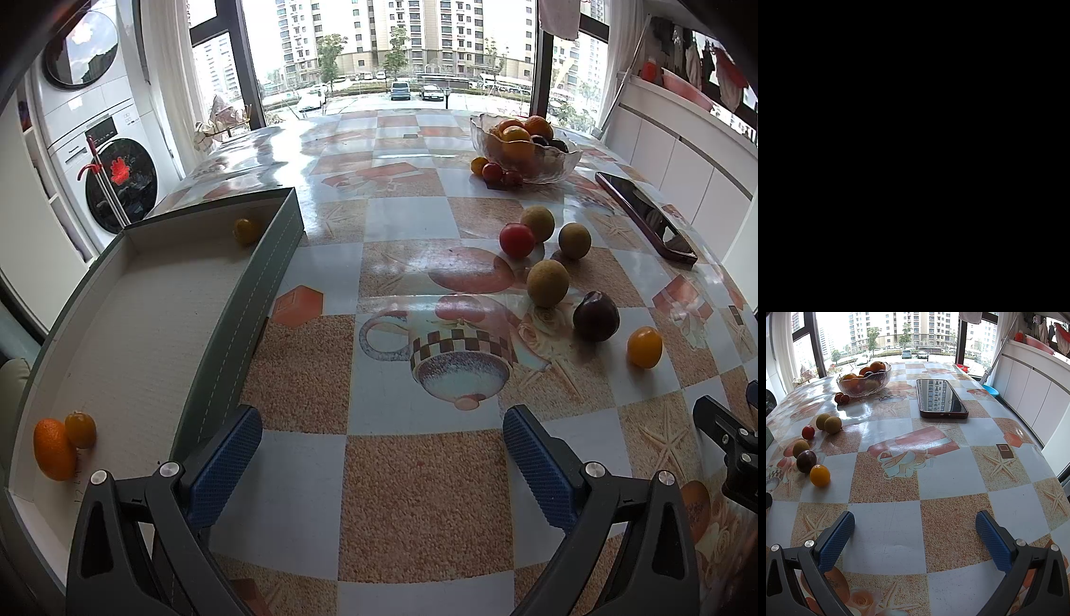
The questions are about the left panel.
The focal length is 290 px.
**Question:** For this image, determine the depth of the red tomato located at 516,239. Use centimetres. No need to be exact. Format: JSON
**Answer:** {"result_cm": 16}

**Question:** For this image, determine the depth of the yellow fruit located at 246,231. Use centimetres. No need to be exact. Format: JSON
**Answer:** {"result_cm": 18}

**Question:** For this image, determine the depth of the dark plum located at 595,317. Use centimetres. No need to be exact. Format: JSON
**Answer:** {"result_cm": 12}

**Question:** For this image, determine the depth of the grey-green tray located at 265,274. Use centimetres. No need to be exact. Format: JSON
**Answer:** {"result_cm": 15}

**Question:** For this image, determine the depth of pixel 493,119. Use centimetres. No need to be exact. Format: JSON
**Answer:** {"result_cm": 26}

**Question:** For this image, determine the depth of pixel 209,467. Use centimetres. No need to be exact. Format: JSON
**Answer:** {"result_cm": 7}

